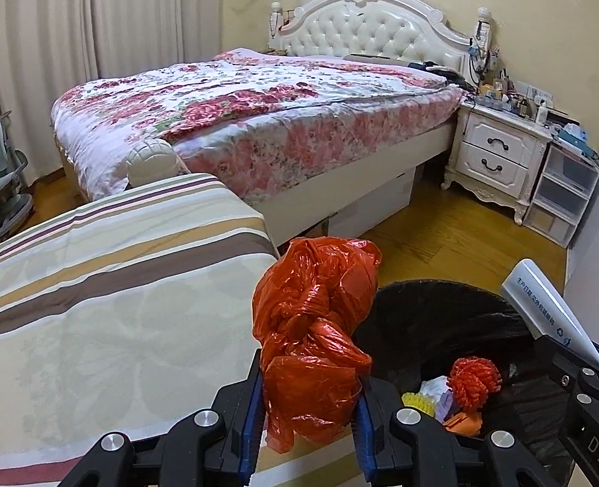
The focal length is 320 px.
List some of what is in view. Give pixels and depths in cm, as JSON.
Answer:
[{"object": "red bag", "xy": [315, 336], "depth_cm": 9.3}]

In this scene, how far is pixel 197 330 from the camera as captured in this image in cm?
18.3

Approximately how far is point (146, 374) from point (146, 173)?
386 mm

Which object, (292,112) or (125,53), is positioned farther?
(125,53)

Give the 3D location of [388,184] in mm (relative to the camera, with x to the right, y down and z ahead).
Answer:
(374, -254, 1292)

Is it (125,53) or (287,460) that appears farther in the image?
(125,53)

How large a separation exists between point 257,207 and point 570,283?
1.318 m

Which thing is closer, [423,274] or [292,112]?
[292,112]

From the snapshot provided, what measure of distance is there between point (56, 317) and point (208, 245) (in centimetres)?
14.0

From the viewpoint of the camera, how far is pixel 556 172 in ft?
4.015

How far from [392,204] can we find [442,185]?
1.760 feet

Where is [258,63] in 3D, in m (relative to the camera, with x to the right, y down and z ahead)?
(-0.274, -1.202, 1.848)

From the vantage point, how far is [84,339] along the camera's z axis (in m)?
0.171

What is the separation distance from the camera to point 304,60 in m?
1.778

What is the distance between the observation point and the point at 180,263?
235 mm

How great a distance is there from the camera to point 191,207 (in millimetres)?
308

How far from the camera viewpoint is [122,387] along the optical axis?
0.147 metres

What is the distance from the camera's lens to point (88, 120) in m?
0.797
